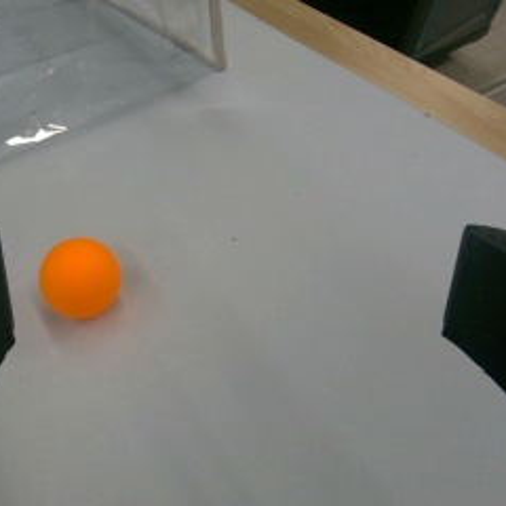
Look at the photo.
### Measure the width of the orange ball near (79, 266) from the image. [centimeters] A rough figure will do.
That'd be about 4 centimeters.

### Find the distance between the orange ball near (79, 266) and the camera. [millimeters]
I'd say 216 millimeters.

